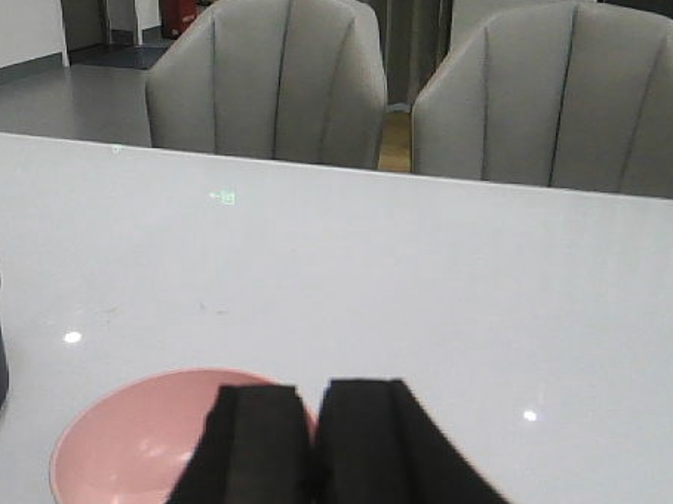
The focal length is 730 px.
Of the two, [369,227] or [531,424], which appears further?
[369,227]

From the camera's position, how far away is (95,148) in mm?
1002

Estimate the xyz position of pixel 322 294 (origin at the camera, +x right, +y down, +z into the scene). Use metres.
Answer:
(-0.012, 0.037, 0.633)

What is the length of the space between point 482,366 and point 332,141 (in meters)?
0.89

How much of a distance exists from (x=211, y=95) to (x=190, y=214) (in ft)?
2.33

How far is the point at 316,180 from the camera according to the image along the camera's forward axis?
0.90 meters

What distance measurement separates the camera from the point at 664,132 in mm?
1165

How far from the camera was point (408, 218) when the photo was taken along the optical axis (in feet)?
2.60

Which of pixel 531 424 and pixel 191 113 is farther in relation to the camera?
pixel 191 113

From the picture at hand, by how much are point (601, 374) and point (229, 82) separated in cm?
107.7

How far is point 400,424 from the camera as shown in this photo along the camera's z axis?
0.10 m

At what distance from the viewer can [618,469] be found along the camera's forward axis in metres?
0.45

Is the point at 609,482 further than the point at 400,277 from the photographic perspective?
No

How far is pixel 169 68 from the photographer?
54.60 inches

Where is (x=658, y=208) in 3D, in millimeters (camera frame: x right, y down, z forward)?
(354, -49, 832)

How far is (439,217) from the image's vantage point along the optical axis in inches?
31.42

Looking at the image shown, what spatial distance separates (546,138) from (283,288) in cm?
80.2

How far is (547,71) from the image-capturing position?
1.27 m

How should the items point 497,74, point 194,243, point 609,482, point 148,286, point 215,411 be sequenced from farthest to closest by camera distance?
point 497,74
point 194,243
point 148,286
point 609,482
point 215,411

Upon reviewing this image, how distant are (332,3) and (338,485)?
55.14 inches

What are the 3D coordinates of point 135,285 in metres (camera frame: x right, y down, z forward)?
(-0.178, 0.030, 0.638)

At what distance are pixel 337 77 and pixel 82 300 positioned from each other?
2.807 feet

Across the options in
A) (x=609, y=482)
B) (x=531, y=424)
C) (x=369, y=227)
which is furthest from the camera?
(x=369, y=227)
